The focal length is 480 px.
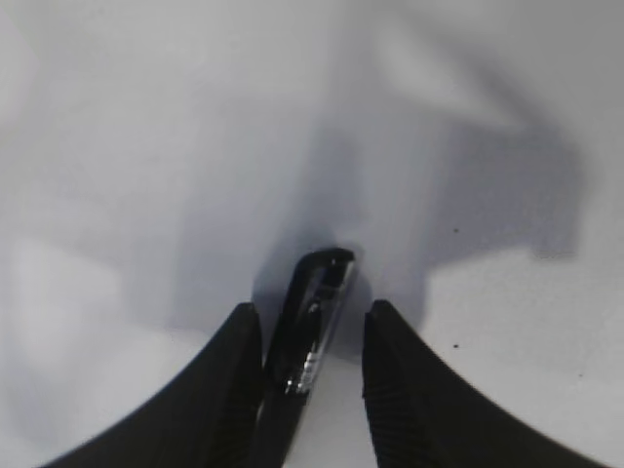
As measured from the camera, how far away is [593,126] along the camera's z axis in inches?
4.32

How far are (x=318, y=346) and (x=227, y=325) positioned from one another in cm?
2.5

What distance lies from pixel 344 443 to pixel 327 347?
33mm

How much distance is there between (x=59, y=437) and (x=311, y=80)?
0.124 meters

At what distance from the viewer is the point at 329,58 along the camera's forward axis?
0.110 m

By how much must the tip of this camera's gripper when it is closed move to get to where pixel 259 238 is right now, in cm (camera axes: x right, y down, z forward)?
(-1.3, -2.0, 0.0)

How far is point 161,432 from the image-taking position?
67 millimetres

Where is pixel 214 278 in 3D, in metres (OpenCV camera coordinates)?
(-0.026, 0.016, 0.125)

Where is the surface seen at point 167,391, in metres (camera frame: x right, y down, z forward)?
(-0.024, 0.029, 0.079)

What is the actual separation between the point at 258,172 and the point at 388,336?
5.0 centimetres

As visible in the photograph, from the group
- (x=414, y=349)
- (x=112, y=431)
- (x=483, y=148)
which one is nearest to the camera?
(x=112, y=431)

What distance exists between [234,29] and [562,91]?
0.075 metres

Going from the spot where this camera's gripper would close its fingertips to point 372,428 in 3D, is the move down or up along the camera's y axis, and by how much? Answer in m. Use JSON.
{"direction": "down", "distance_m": 0.022}

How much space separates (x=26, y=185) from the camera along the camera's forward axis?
0.122m

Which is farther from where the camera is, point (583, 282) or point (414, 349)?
point (583, 282)

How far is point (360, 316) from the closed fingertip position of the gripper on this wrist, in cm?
1.4

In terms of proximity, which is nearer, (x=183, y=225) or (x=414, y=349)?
(x=414, y=349)

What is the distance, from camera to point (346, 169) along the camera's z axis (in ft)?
0.380

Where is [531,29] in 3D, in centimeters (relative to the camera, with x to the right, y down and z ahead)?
(4.8, -4.1, 10.6)

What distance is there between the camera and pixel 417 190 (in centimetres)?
11.6

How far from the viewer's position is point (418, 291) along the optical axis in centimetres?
12.2

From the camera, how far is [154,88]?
11.4 cm

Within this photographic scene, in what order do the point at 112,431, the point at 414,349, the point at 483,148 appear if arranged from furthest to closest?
1. the point at 483,148
2. the point at 414,349
3. the point at 112,431

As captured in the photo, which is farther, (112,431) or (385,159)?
(385,159)

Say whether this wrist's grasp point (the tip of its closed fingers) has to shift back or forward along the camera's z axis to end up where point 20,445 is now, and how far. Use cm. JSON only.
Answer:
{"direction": "forward", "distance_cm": 2.1}

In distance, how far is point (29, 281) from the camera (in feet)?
0.422
